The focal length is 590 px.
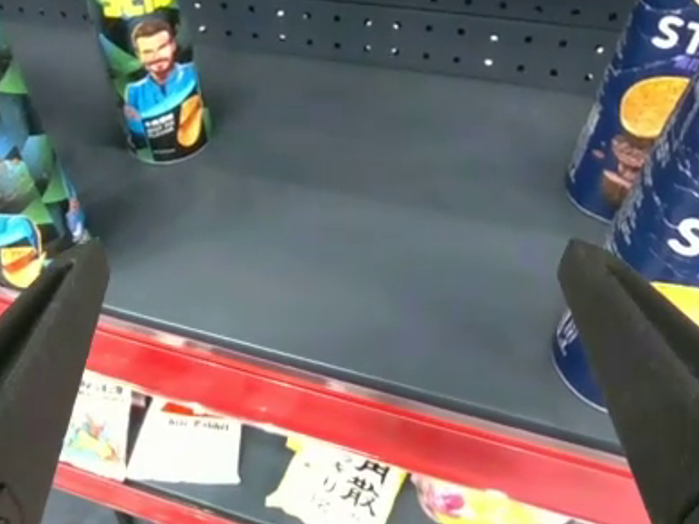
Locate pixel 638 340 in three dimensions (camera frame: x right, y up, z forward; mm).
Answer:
(47, -13, 102)

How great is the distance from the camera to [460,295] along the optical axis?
1.149ft

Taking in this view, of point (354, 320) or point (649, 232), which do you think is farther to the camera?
point (354, 320)

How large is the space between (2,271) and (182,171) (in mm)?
144

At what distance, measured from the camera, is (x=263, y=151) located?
43.2 cm

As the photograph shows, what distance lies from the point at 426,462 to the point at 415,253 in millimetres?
123

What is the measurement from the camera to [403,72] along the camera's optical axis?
0.50m

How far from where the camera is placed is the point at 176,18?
1.187 feet

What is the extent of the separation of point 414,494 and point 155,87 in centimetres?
52.7

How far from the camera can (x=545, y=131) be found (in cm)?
44.9

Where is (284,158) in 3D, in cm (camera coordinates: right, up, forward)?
(-4.8, 7.4, 42.8)

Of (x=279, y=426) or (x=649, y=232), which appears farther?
(x=279, y=426)

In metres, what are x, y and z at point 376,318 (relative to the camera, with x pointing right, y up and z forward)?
(0.014, -0.033, 0.338)

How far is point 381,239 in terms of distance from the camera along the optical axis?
0.38m

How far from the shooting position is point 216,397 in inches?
13.13

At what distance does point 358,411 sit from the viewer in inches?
12.29

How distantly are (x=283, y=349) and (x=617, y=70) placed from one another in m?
0.23

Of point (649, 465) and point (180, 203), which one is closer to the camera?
point (649, 465)

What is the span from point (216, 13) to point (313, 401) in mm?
358

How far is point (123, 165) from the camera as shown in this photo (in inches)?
16.67

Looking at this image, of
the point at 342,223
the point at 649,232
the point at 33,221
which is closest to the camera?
the point at 649,232

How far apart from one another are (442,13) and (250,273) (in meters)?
0.26

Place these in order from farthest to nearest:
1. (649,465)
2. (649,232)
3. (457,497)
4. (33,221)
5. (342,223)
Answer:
(457,497) → (342,223) → (33,221) → (649,232) → (649,465)
